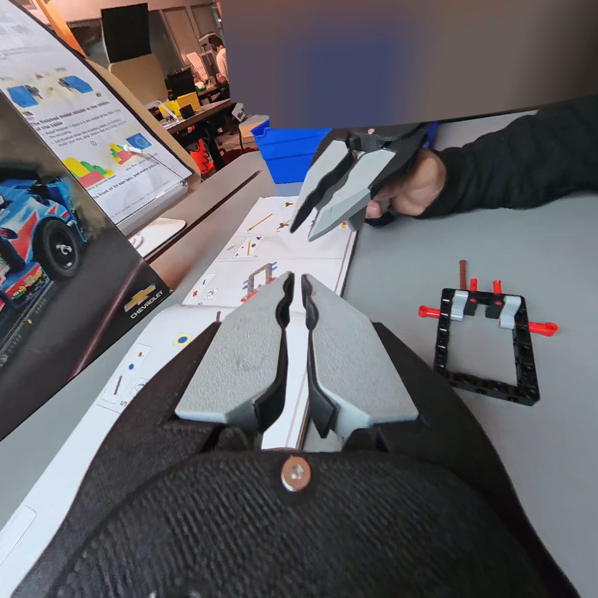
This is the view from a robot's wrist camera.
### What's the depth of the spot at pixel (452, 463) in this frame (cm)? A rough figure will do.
Looks like 5 centimeters.

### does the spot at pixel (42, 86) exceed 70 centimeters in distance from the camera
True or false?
false

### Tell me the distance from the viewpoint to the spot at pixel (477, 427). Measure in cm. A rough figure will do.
6 centimeters, roughly.

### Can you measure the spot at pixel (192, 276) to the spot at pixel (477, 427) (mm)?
About 354 millimeters, straight-line.

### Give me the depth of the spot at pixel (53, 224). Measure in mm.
It's 229 millimeters away.

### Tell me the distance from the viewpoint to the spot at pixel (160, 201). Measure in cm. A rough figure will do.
It's roughly 39 centimeters from the lens.

